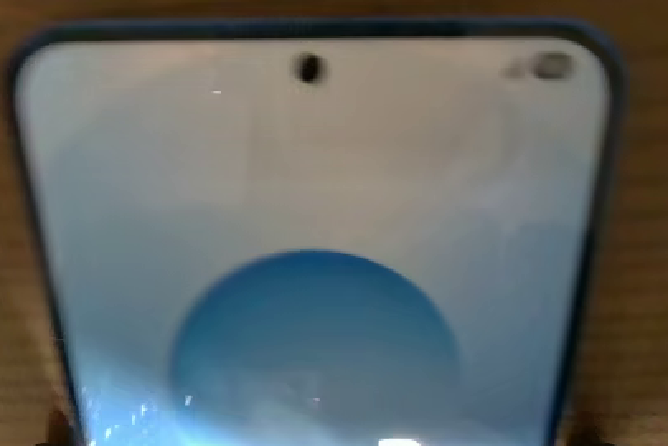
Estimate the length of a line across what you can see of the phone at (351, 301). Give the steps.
True span ≈ 8.2 cm
Endpoints: (53, 301), (581, 301)
Apparent span = 581 − 53 = 528 px
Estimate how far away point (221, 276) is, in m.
0.08
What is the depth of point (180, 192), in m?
0.08
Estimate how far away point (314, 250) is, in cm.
7.9
